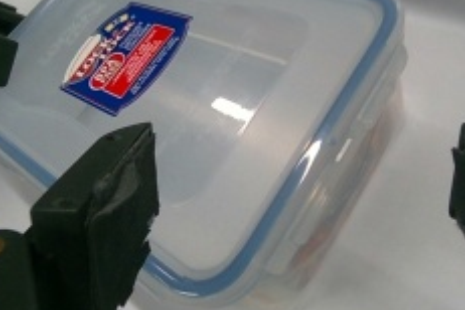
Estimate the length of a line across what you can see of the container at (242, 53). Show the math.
Actual span ≈ 18.8 cm
Opposite edges: (37, 7), (358, 192)
Apparent span = √((358 − 37)² + (192 − 7)²) = 370 px
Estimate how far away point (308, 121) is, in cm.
13.6
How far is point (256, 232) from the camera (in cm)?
12.4
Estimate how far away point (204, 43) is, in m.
0.167
